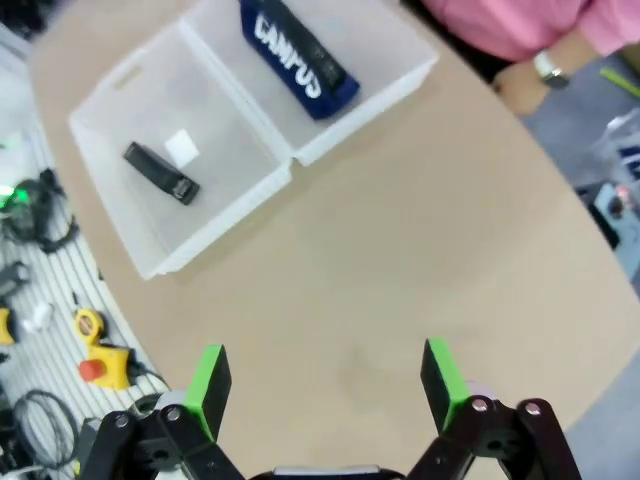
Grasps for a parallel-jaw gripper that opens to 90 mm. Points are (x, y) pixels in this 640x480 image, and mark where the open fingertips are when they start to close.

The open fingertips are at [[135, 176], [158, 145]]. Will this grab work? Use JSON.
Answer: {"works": true}

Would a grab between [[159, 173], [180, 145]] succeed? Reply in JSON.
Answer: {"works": false, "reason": "finger_hits_object"}

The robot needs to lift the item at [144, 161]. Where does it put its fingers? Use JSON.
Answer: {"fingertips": [[149, 187], [171, 156]]}

